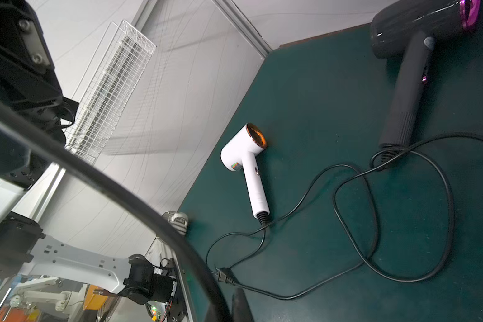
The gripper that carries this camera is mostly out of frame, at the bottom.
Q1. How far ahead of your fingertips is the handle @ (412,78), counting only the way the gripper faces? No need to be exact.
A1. 0.27 m

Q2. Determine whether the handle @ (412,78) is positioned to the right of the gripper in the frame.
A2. yes

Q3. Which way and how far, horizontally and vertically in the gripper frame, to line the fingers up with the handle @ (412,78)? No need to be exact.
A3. right 0.27 m; up 0.08 m

